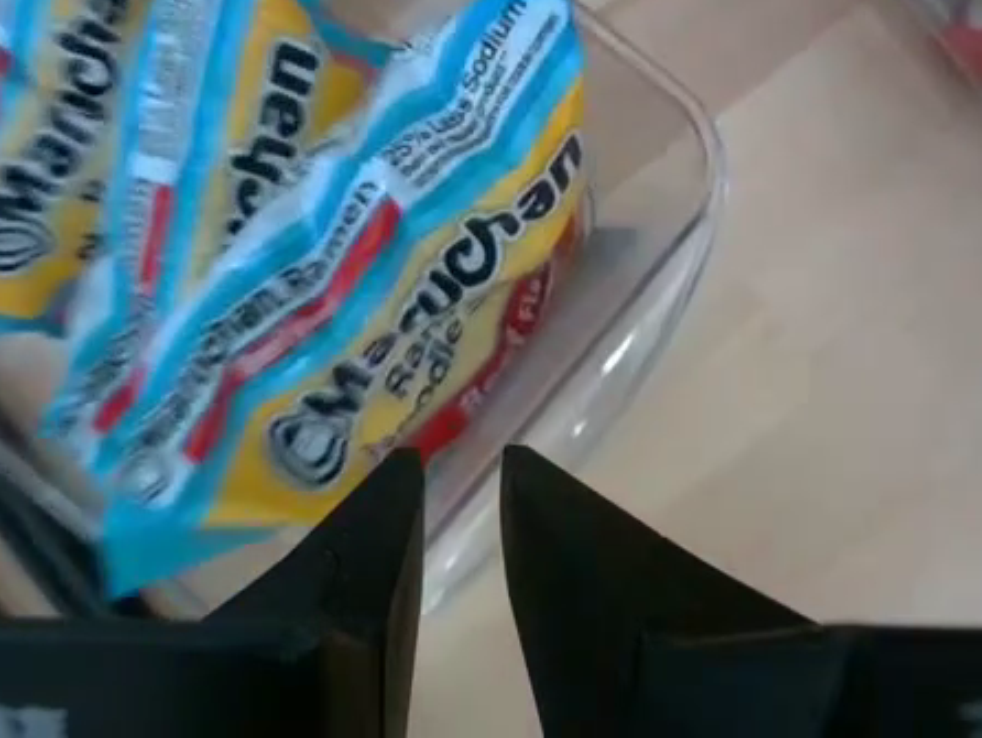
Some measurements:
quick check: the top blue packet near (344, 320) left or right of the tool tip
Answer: left
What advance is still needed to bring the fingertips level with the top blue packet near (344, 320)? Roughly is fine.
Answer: 4 centimetres
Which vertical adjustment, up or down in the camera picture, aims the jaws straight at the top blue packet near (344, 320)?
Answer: up
